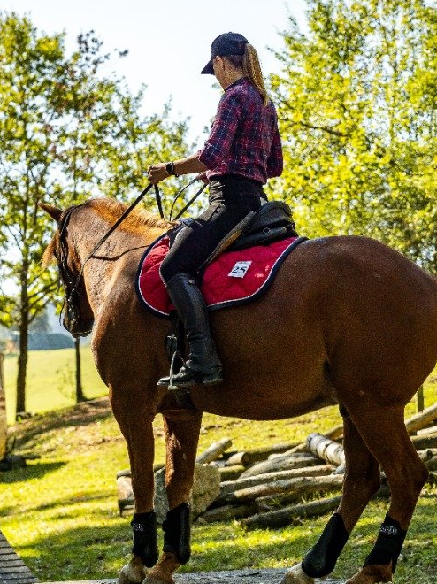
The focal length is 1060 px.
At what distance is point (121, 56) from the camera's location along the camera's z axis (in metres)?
33.7

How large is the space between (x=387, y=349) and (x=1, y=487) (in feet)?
54.0

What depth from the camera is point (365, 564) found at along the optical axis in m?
5.72

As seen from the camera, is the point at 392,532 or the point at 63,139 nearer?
the point at 392,532

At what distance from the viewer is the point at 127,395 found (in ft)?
20.4

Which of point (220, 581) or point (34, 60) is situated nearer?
point (220, 581)

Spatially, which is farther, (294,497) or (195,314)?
(294,497)

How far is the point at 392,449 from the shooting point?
215 inches

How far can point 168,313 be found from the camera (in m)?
6.02

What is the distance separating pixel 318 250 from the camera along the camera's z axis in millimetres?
5672

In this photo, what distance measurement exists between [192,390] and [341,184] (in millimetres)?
14895

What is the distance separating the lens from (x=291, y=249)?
5.77 metres

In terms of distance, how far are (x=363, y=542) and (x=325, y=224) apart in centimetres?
1599

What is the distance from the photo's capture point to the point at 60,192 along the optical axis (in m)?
32.7

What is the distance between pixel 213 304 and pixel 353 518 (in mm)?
1430

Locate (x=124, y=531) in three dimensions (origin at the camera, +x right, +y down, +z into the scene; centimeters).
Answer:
(-117, 297, 1308)

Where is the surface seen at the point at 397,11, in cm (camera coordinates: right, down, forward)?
(559, -873, 3346)

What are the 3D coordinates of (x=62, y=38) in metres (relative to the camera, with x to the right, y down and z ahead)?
(-4.83, -7.84, 33.43)

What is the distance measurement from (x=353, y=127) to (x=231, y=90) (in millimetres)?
17911

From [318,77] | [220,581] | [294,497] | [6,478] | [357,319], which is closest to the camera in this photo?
[357,319]

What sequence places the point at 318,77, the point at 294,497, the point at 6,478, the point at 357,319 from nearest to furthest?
the point at 357,319, the point at 294,497, the point at 6,478, the point at 318,77

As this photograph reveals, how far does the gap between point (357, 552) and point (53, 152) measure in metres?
24.3

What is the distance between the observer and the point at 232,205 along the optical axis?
19.9ft
